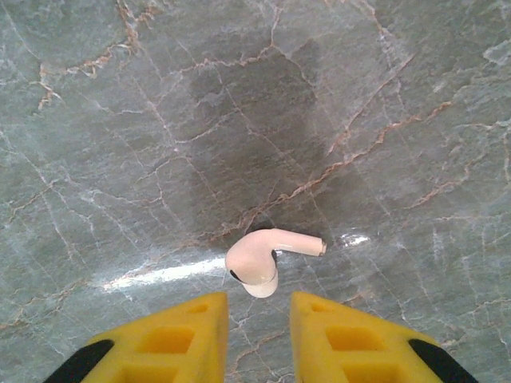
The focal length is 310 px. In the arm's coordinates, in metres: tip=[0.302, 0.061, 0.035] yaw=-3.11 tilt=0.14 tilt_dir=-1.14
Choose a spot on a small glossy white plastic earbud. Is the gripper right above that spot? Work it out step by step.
Small glossy white plastic earbud: pixel (255, 260)
Going straight down, the gripper lands at: (261, 287)
Offset right in the picture ≈ -0.002 m
Offset up in the picture ≈ 0.009 m
Picture right, in the arm's axes = (cos(yaw), sin(yaw)) = (cos(-3.11), sin(-3.11)) = (-1.000, -0.032)
Picture up, in the arm's axes = (-sin(yaw), cos(yaw)) = (0.032, -1.000)
Move = offset right * picture right + offset up * picture up = -0.002 * (-1.000, -0.032) + 0.009 * (0.032, -1.000) = (0.002, -0.009) m
Goal = tip + move = (0.302, 0.061) + (0.002, -0.009) = (0.304, 0.052) m
Distance to move = sqrt(0.002^2 + (-0.009)^2) = 0.009 m
Lined up (within 0.02 m)? 0.009 < 0.02, so yes
